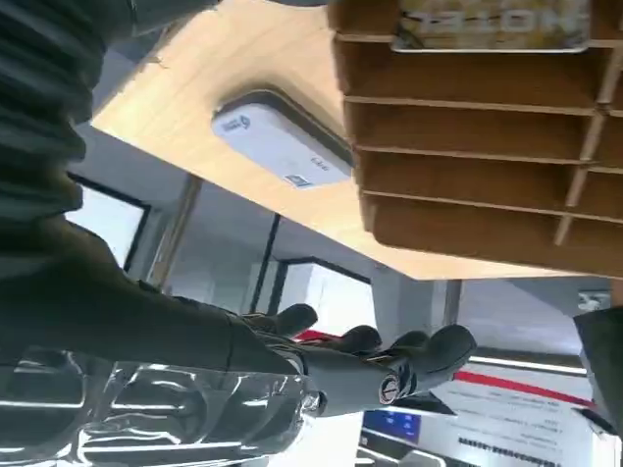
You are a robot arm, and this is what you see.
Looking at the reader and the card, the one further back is the reader.
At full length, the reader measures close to 5.0 inches.
